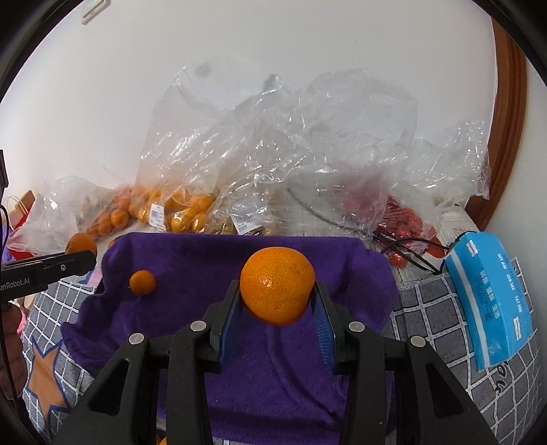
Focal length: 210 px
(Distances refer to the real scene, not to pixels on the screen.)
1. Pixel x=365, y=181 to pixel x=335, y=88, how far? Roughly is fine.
176 millimetres
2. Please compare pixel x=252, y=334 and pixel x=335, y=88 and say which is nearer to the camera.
pixel x=252, y=334
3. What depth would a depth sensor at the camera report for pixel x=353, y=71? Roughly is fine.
226 millimetres
